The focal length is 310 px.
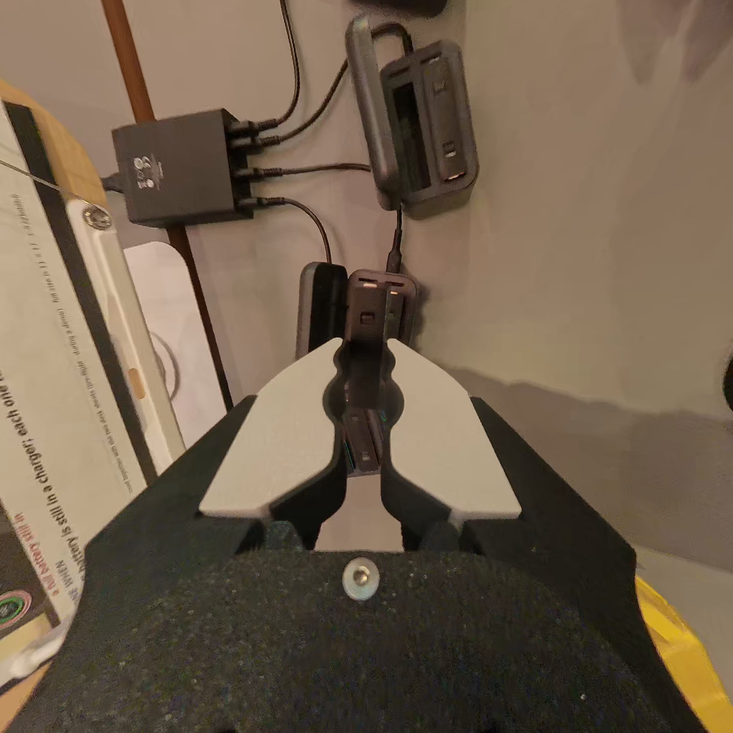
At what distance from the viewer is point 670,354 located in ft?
0.713

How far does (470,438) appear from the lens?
8.0cm

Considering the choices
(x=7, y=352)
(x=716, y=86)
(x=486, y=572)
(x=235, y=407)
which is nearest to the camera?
(x=486, y=572)

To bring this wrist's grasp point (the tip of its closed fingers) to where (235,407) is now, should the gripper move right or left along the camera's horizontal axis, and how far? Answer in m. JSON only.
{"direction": "left", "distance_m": 0.037}

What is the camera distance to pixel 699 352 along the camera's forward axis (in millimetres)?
213

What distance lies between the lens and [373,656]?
0.135 ft

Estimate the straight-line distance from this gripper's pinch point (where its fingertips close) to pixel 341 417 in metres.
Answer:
0.094

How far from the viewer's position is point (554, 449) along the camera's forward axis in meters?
0.250

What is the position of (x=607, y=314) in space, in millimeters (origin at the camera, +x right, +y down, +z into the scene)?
(172, -37, 220)

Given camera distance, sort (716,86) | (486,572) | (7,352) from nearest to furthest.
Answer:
(486,572)
(7,352)
(716,86)

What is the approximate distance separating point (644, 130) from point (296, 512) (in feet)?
0.946

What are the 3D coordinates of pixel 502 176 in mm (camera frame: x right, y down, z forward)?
(95, -132, 214)

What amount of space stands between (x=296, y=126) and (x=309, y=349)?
0.601 feet

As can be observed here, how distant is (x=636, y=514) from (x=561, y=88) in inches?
12.43

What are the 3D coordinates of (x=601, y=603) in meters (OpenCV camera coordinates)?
(0.038, 0.039, 0.050)

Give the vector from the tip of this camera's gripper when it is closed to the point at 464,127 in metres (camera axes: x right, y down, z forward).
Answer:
(0.055, -0.123, 0.027)

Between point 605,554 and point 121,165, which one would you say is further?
point 121,165

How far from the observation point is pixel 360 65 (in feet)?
0.456

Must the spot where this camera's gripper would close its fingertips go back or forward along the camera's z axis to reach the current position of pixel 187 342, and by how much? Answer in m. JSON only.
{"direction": "forward", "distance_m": 0.154}

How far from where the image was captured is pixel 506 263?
226 millimetres

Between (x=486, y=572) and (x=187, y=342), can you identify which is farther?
(x=187, y=342)

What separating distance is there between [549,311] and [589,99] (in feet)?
0.433

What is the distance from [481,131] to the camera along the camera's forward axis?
211 millimetres

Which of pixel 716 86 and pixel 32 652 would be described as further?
pixel 716 86

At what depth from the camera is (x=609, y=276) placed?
0.214 meters

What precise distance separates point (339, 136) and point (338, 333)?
15.5 cm

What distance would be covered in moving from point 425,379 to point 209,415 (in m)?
0.281
